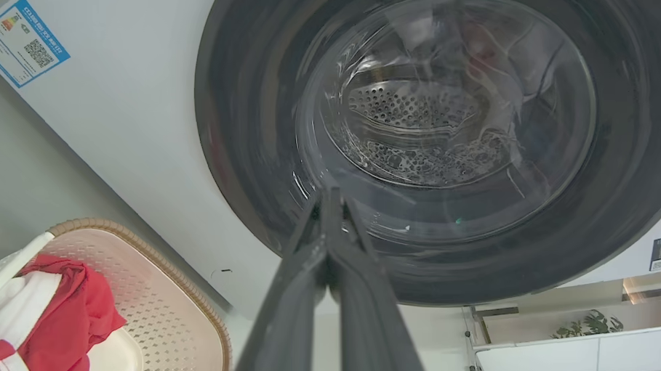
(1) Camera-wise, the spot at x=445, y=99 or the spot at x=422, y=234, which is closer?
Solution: the spot at x=445, y=99
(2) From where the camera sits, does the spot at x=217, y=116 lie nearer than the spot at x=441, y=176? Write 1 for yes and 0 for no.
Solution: 1
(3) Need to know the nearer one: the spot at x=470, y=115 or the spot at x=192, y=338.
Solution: the spot at x=470, y=115
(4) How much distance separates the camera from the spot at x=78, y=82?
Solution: ~0.381 m
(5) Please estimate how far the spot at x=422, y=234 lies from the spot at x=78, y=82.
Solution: ~0.444 m
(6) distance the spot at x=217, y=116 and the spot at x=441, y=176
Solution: ~0.266 m
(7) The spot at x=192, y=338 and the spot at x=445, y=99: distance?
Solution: ~0.440 m
